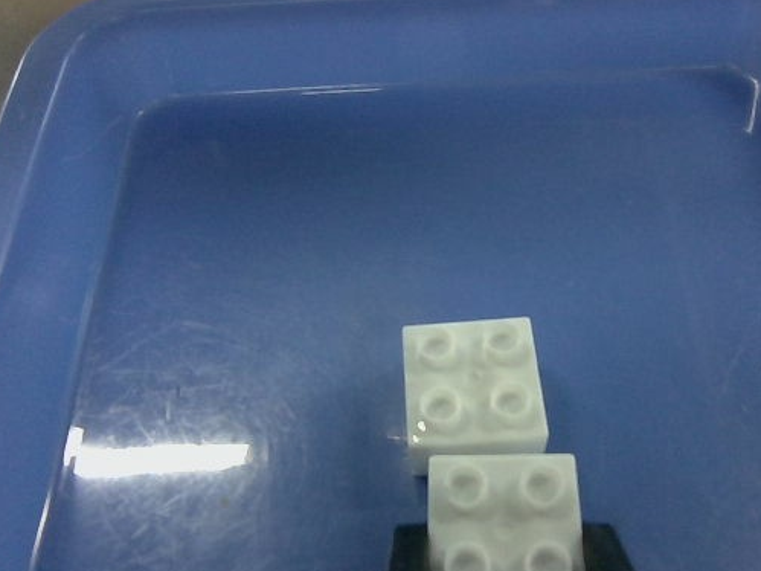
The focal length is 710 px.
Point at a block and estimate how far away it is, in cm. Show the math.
Location: (504, 512)
Opposite edges: (429, 537), (580, 537)
Apparent size = 580 − 429 = 151 px
Physical size ≈ 3.1 cm
Distance = focal length × physical size / apparent size = 710 × 3.1 / 151 = 14.6 cm
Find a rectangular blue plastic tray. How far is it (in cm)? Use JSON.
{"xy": [667, 159], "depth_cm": 23.2}
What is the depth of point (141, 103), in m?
0.24
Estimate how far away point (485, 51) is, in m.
0.25
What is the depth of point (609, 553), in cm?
14.2
